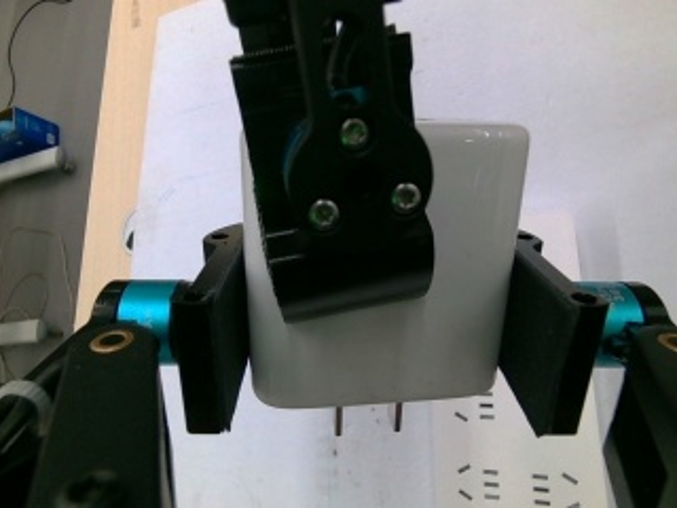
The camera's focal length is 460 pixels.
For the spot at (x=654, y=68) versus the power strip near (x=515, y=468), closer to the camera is the power strip near (x=515, y=468).
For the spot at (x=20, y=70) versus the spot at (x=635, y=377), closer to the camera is the spot at (x=635, y=377).
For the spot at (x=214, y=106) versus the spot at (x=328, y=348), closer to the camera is the spot at (x=328, y=348).
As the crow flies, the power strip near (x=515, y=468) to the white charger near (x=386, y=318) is 9 inches.
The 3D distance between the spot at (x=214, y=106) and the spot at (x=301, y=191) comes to 15 inches.
